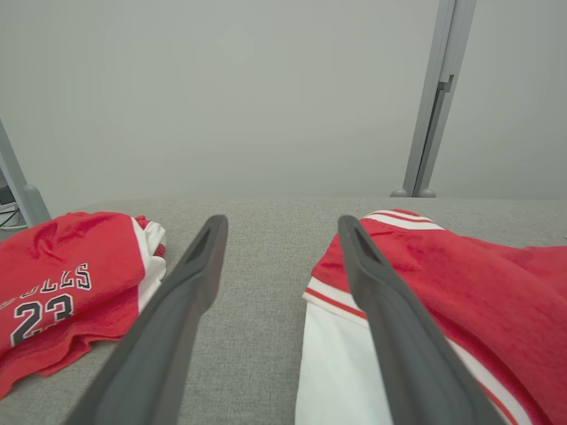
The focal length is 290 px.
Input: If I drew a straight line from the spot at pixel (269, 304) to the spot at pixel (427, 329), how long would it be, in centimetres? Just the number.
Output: 18.3
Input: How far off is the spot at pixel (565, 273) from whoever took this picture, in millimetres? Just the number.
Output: 228
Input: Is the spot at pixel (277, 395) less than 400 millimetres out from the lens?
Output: Yes
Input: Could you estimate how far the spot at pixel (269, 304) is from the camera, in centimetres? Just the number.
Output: 23.4
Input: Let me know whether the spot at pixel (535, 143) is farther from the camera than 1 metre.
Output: No
